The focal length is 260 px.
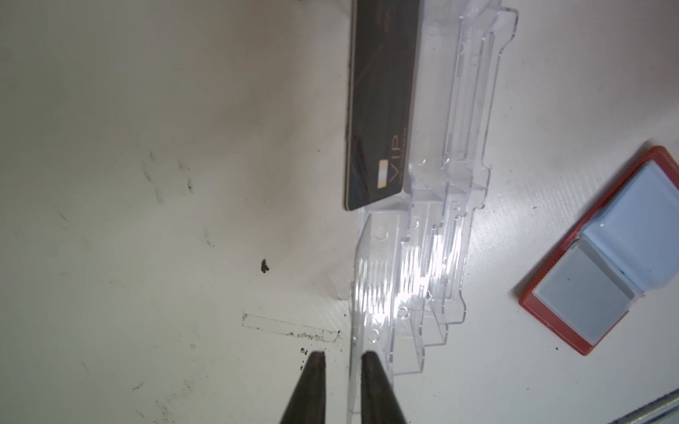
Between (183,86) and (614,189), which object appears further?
(614,189)

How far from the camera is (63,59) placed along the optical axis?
6.86 inches

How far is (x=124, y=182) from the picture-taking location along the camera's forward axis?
0.637ft

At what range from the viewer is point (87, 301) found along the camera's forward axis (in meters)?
0.214

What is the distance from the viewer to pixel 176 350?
0.750 feet

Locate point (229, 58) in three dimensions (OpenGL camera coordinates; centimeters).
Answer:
(-7.4, 9.6, -17.8)

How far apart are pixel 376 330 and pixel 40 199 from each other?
276 millimetres

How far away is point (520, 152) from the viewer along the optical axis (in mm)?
202

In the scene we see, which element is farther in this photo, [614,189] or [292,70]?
[614,189]

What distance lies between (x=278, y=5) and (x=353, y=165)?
0.471ft

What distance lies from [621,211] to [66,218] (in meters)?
0.434

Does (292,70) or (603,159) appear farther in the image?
(603,159)

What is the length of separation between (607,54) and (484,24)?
96 mm

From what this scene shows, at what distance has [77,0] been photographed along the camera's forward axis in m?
0.168

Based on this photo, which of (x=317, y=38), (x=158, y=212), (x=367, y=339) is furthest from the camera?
(x=367, y=339)

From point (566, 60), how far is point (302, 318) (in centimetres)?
27.7

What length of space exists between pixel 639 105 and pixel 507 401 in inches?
10.84

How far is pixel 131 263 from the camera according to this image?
20.8 cm

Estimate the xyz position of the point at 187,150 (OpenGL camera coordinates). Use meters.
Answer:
(-0.109, 0.041, -0.191)

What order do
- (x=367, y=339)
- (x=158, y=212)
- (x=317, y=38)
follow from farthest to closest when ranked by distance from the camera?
(x=367, y=339), (x=158, y=212), (x=317, y=38)

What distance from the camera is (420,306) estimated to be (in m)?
0.230

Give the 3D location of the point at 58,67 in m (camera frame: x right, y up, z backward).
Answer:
(-0.182, 0.088, -0.175)

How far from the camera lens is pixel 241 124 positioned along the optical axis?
18.8 cm
